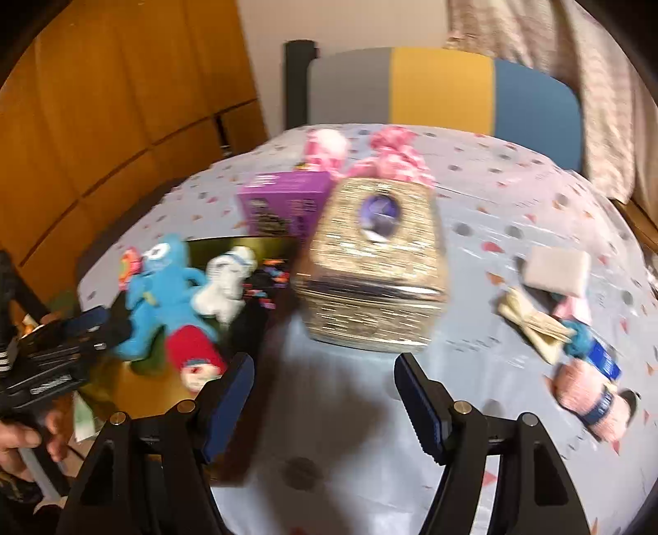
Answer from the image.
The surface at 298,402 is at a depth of 21 cm.
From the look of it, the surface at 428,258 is 18 cm from the camera.
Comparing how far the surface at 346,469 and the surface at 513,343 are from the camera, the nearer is the surface at 346,469.
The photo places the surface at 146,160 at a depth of 76 cm.
